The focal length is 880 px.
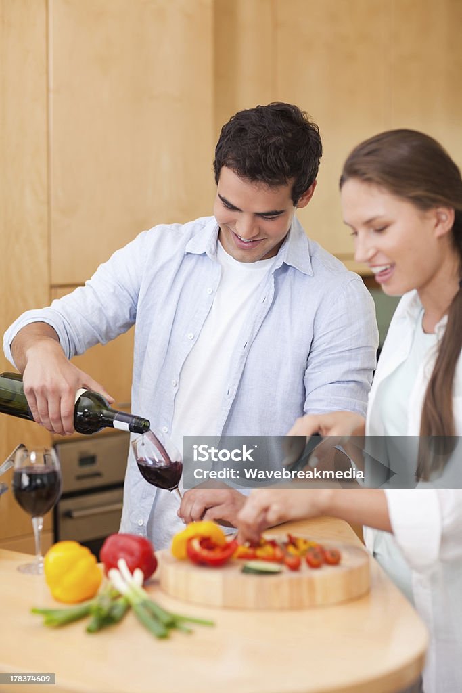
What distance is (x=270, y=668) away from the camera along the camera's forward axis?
969mm

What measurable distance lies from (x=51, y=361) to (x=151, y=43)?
1.58m

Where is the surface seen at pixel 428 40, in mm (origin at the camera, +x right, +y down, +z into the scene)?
(854, -1323, 3820)

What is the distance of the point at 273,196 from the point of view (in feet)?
5.46

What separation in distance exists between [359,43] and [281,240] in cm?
202

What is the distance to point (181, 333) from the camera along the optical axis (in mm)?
1864

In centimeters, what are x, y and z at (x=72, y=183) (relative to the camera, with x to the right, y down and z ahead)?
(-48, -49, 266)

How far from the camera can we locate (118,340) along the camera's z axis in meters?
2.83

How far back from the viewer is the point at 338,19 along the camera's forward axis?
3480 mm

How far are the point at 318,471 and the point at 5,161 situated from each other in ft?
5.06

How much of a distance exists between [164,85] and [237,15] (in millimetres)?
576

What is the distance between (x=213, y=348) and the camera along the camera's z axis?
1.84 metres

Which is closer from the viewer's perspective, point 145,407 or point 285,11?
point 145,407

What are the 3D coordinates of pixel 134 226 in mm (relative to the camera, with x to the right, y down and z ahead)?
(-308, -382, 2812)

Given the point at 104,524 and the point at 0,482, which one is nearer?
the point at 0,482

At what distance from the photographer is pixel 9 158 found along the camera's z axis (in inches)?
98.7

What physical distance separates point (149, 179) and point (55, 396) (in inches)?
57.2

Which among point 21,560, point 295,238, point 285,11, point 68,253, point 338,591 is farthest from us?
point 285,11

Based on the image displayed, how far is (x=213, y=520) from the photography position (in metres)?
1.49

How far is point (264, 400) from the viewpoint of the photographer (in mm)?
1812

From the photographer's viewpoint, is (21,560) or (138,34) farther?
(138,34)

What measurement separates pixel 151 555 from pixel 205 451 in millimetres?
590

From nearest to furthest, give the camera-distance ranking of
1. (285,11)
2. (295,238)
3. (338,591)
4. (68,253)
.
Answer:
(338,591) < (295,238) < (68,253) < (285,11)
